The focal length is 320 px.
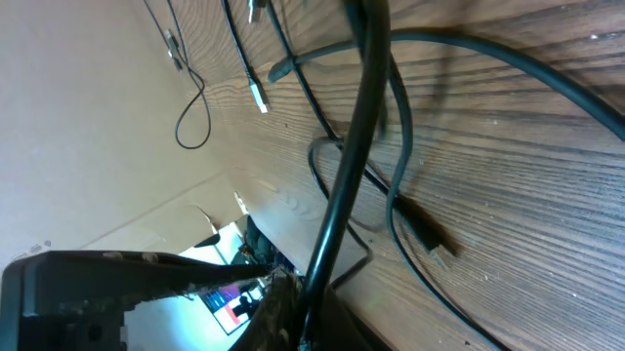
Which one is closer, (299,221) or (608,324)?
(608,324)

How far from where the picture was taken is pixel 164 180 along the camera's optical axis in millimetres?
749

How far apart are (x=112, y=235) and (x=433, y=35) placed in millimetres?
798

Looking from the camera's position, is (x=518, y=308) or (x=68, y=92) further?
(x=68, y=92)

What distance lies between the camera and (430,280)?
21.4cm

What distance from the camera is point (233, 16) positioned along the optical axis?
0.867ft

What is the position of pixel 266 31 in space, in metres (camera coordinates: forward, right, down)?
(0.228, -0.031, -0.103)

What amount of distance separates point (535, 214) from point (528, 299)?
53mm

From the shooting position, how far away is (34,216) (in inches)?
25.26

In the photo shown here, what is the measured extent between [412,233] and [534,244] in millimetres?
66

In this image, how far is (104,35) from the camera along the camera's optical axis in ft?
2.207

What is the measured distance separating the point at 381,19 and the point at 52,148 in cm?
79.6

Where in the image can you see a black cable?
(356,127)

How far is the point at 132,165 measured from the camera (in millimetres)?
717

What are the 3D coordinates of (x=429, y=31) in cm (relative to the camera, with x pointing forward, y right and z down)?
(11.6, 4.4, -5.2)

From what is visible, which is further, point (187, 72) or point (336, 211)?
point (187, 72)

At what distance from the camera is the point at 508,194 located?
124 mm

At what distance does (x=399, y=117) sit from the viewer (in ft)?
0.506
